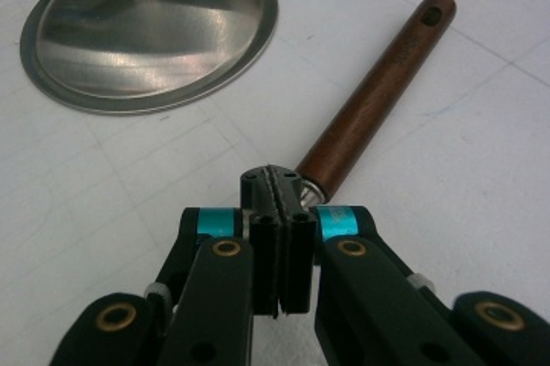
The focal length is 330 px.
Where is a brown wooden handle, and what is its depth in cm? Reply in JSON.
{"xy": [324, 166], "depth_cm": 12.5}
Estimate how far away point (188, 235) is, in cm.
8.0
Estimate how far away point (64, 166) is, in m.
0.147
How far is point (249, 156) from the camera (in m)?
0.142
